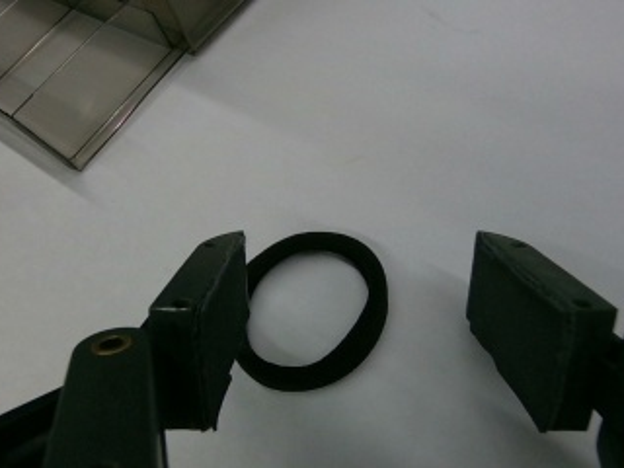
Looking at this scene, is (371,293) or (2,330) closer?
(371,293)

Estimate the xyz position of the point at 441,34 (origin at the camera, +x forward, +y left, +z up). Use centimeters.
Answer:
(16.5, -5.1, 7.9)

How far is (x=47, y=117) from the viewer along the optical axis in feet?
0.595

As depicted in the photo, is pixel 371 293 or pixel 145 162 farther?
pixel 145 162

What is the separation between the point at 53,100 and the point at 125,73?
1.33 inches

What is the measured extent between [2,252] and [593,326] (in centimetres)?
18.0

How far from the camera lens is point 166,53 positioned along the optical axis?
0.604 ft

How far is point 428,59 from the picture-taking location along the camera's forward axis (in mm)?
160

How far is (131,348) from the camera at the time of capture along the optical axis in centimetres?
6.2

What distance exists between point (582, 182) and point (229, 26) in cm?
15.5

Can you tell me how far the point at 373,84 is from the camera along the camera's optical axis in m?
0.159

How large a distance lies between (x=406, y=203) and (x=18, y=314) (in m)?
0.132

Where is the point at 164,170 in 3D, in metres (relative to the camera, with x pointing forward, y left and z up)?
(0.158, 0.054, 0.023)

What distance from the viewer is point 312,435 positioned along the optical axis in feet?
0.357

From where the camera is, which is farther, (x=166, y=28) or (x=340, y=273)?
(x=166, y=28)

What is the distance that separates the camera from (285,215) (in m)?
0.140

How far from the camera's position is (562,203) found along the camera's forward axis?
12.5 cm

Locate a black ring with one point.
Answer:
[318,311]
